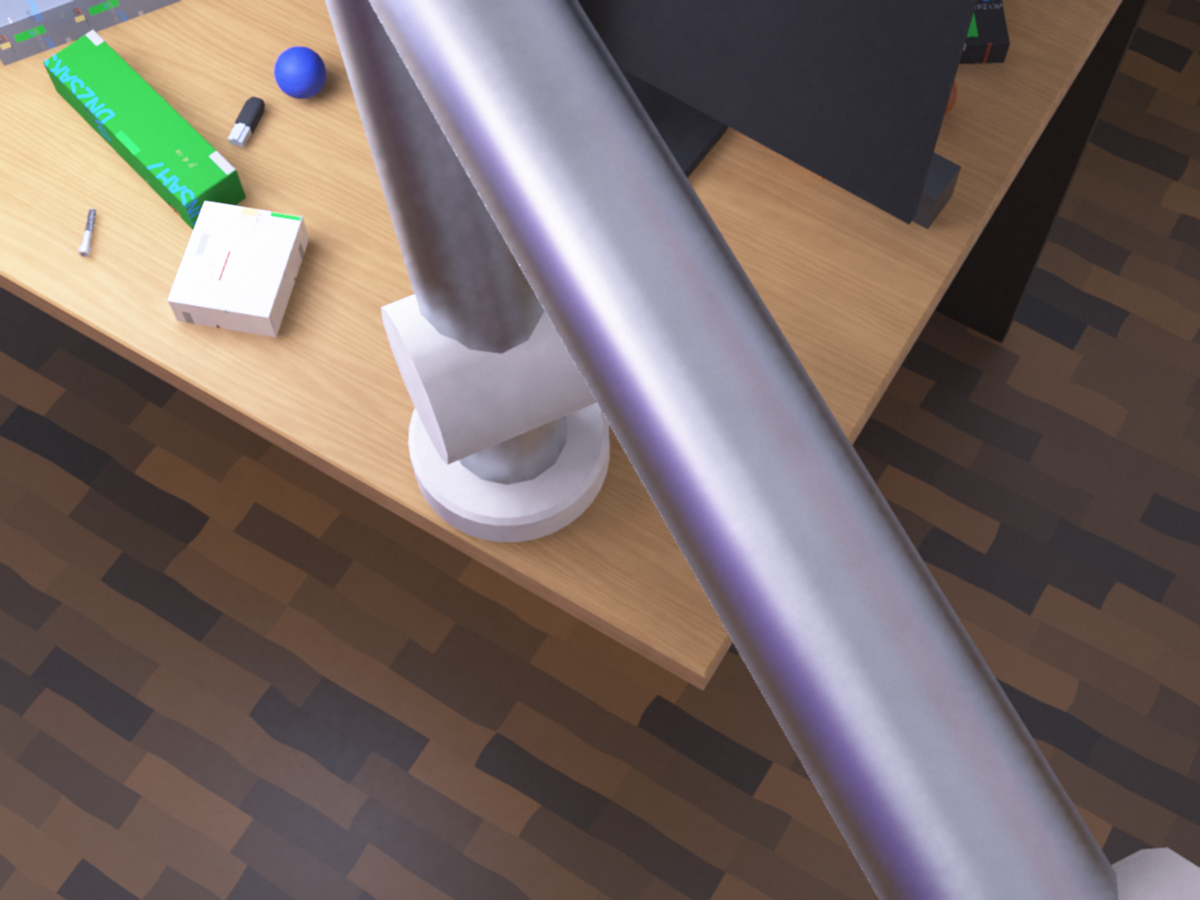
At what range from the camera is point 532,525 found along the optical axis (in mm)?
1059

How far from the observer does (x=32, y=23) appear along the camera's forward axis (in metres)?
1.249

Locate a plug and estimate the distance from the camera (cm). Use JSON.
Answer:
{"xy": [247, 121], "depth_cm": 122.9}

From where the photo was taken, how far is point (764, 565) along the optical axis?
1.941 ft

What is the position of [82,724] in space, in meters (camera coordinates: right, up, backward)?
(-0.557, -0.295, -1.729)

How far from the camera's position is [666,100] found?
1.238m

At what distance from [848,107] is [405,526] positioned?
0.947 m

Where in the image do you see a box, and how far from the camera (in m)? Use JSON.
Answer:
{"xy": [239, 269], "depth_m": 1.149}

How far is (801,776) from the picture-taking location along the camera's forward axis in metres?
1.696

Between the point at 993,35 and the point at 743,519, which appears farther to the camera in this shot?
the point at 993,35

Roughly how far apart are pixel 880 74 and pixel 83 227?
60.4 cm

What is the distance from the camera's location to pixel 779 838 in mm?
1667

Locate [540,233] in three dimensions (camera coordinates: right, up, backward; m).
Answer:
(-0.024, 0.087, -0.645)

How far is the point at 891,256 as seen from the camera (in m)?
1.184

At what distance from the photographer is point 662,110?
4.049 ft

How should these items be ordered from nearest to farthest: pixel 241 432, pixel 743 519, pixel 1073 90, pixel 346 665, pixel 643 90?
pixel 743 519 < pixel 643 90 < pixel 1073 90 < pixel 346 665 < pixel 241 432

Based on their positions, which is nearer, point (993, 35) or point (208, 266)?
point (208, 266)

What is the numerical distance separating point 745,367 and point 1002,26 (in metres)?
0.751

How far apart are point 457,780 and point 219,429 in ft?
1.686
